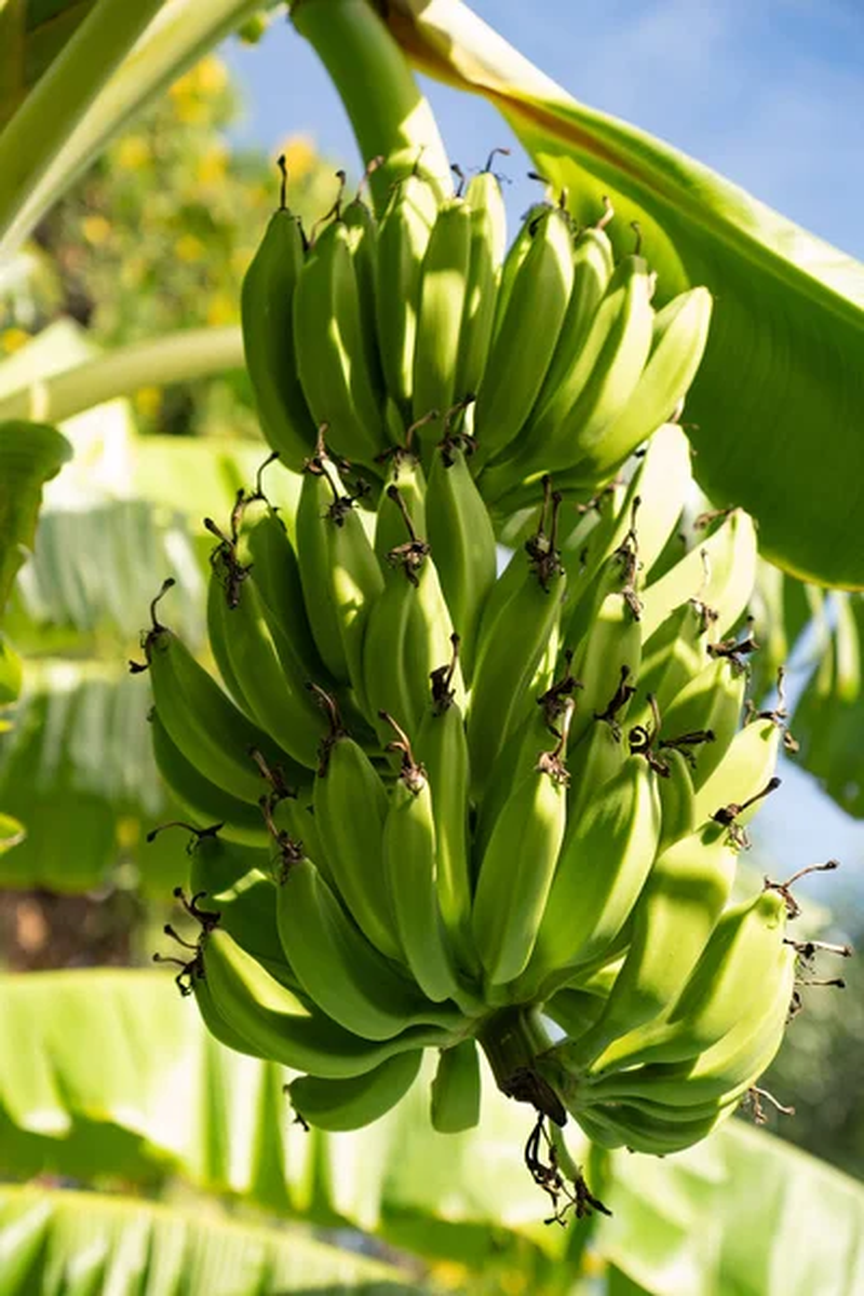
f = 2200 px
Physically, out of the banana bunch located at <474, 763> and the green banana located at <448, 808>, the larger is the banana bunch.
From where the picture was taken, the green banana located at <448, 808> is about 1097mm away.
Side to side, the width of the banana bunch located at <474, 763> is about 308mm.
